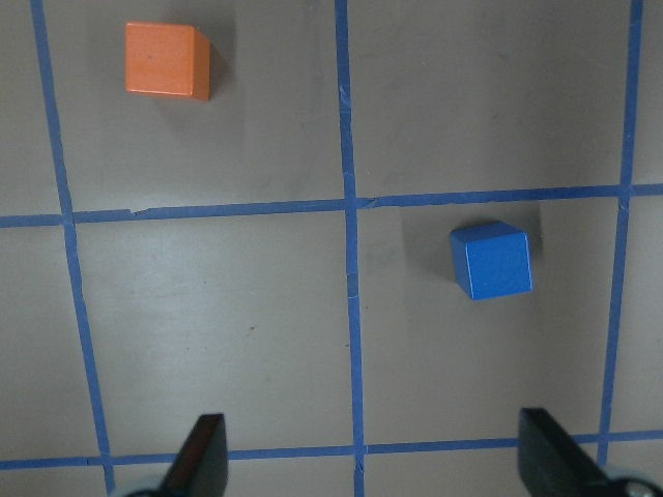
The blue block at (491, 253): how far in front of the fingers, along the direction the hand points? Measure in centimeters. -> approximately 21.7 cm
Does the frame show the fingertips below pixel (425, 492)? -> no
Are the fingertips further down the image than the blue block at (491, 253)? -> yes
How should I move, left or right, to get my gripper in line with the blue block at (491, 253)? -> right
